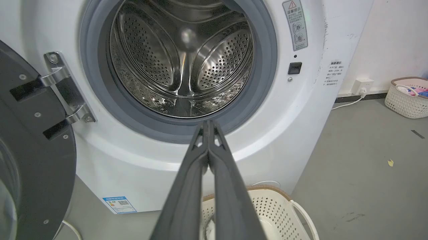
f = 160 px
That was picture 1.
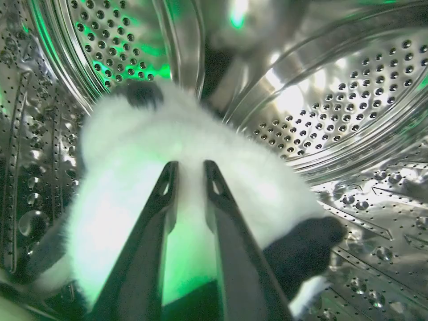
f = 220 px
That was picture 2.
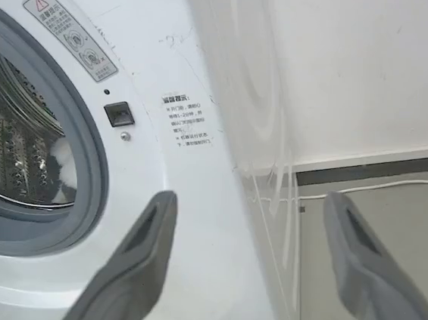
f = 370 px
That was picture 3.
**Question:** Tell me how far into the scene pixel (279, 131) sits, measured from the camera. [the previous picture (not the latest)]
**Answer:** 33.5 cm

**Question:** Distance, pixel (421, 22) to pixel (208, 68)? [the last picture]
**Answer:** 61.5 cm

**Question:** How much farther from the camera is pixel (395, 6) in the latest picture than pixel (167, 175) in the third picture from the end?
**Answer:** 27.0 cm

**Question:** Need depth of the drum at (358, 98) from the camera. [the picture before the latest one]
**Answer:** 29.8 cm

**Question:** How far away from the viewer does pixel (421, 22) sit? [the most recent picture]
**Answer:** 70.0 cm

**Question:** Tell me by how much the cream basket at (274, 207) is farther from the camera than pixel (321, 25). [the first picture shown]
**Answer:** 22.8 cm

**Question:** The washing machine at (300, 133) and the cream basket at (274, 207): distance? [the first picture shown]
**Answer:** 25.0 cm

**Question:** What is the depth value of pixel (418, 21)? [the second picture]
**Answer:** 24.3 cm

